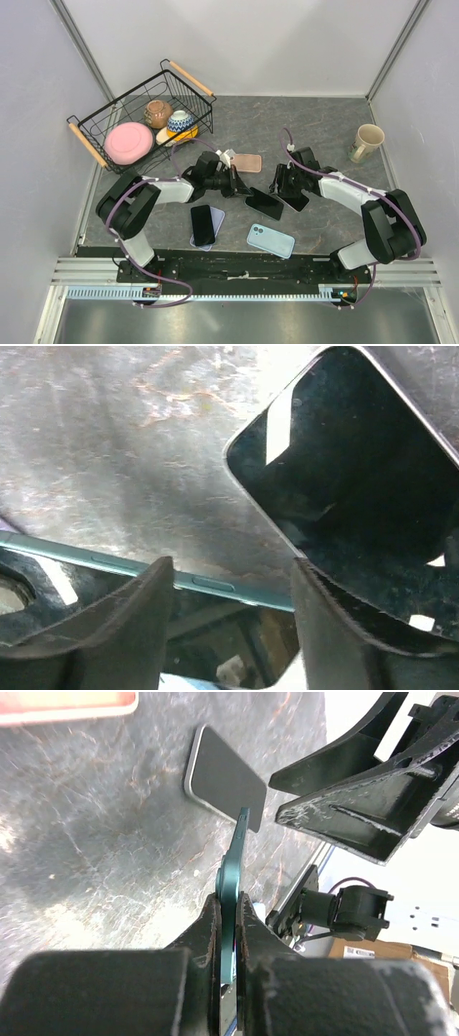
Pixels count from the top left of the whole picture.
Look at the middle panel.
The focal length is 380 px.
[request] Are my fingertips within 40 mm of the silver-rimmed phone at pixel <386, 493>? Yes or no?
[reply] no
